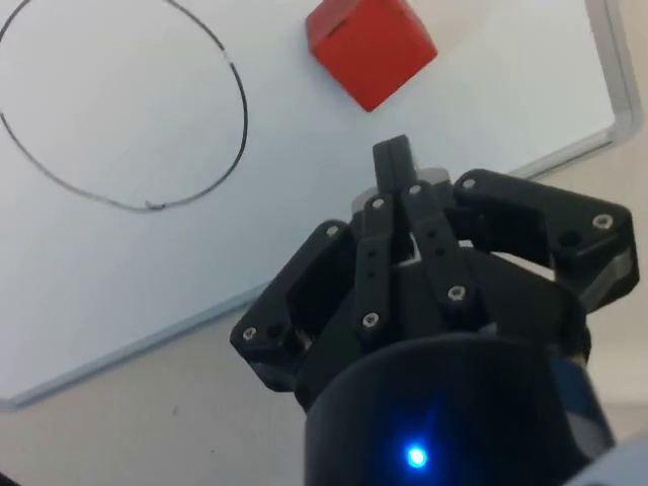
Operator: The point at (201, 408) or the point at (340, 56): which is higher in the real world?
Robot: the point at (340, 56)
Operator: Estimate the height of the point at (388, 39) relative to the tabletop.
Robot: ~0.055 meters
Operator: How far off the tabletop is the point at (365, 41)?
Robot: ~0.055 meters
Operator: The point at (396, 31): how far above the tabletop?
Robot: ~0.055 meters
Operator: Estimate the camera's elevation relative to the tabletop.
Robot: ~0.368 meters
